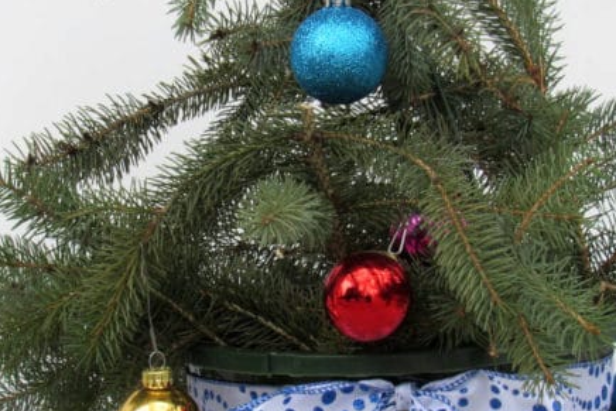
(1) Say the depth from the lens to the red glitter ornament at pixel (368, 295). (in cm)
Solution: 122cm
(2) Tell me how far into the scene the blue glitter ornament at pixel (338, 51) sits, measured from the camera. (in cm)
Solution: 124cm
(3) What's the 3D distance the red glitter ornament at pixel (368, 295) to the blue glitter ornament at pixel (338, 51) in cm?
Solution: 15cm
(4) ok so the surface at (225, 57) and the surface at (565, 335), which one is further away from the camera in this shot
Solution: the surface at (225, 57)
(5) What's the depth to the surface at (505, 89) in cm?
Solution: 135cm
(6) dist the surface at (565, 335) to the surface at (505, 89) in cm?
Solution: 21cm
